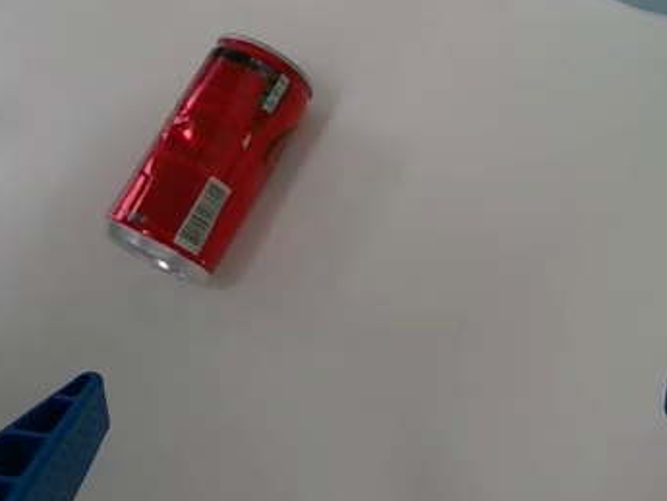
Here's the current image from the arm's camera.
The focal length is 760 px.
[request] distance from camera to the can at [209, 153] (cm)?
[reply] approx. 32.5cm
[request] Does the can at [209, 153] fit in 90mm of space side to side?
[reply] yes
